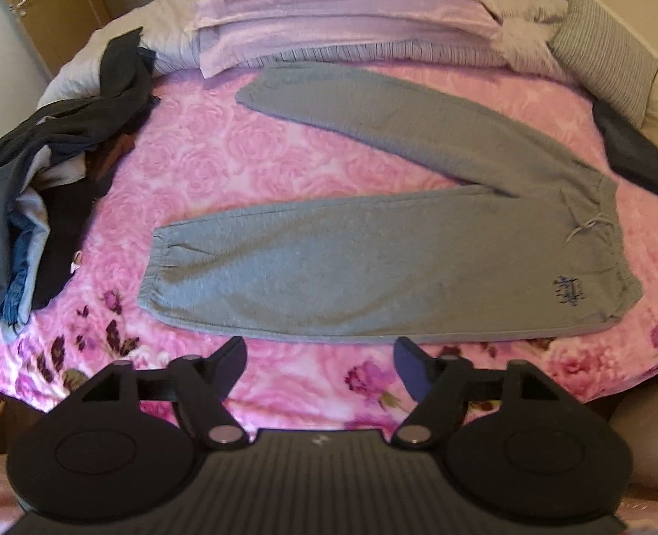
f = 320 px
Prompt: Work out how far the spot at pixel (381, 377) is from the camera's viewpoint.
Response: 0.395 m

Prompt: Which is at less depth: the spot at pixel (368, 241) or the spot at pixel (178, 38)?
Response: the spot at pixel (368, 241)

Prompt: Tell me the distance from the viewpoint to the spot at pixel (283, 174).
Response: 0.546 m

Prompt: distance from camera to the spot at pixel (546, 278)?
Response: 0.429 m

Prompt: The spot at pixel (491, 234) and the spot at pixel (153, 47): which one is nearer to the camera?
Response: the spot at pixel (491, 234)

